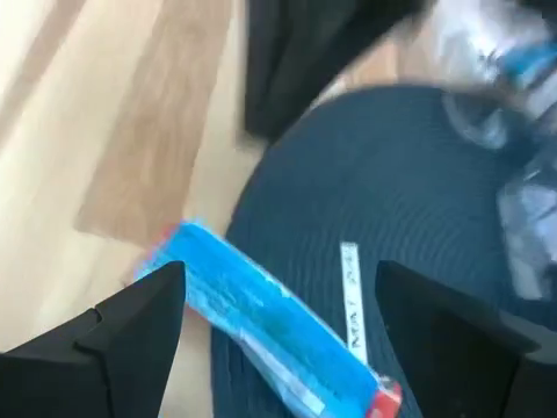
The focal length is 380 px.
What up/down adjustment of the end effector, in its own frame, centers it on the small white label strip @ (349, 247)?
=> down by 3.3 centimeters
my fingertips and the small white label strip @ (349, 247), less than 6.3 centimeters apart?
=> no
